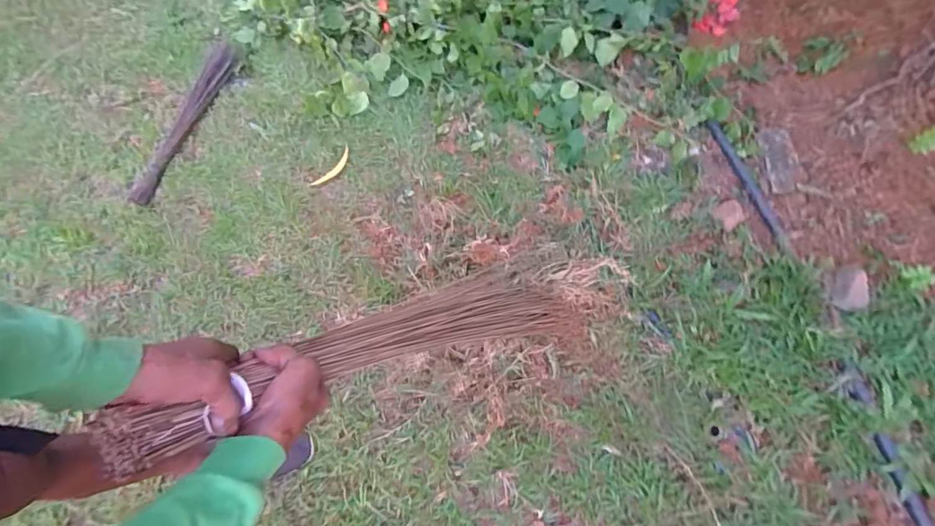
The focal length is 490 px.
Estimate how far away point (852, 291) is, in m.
0.90
